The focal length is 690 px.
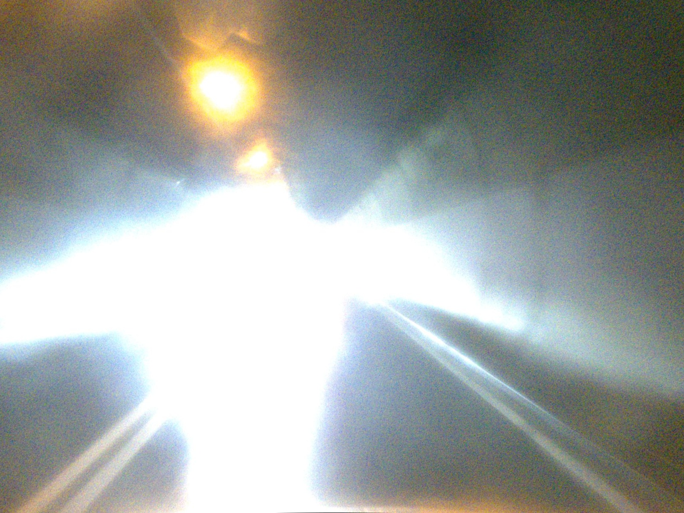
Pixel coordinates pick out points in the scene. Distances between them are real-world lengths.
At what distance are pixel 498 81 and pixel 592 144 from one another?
3.55 meters

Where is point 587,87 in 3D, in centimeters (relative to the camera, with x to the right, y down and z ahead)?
(309, -203, 873)

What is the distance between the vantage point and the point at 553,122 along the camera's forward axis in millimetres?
10158

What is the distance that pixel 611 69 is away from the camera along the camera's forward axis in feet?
26.1

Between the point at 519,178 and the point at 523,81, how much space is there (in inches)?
72.1

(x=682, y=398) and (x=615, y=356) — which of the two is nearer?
(x=682, y=398)

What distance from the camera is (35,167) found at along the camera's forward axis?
16.3 metres

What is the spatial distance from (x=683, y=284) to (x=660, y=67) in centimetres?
211

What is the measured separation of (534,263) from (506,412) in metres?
4.66

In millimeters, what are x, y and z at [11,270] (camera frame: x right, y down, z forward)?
(-7317, 299, 15186)

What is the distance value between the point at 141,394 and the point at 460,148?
10.5m

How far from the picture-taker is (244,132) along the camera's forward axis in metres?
20.4

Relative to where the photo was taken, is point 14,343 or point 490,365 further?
point 14,343

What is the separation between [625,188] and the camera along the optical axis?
27.1ft

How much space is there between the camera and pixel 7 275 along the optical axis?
592 inches

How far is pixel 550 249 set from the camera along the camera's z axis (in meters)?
10.9

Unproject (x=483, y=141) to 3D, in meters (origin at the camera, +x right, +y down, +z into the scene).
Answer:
(2.92, -2.27, 14.30)

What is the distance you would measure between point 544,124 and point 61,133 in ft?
40.1

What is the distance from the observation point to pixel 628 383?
7326 mm

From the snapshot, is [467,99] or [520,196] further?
[467,99]

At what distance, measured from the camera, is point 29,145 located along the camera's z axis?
1540 centimetres

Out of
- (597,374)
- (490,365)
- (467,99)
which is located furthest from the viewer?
(467,99)

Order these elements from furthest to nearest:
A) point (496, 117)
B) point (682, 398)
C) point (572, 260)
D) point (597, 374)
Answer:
1. point (496, 117)
2. point (572, 260)
3. point (597, 374)
4. point (682, 398)
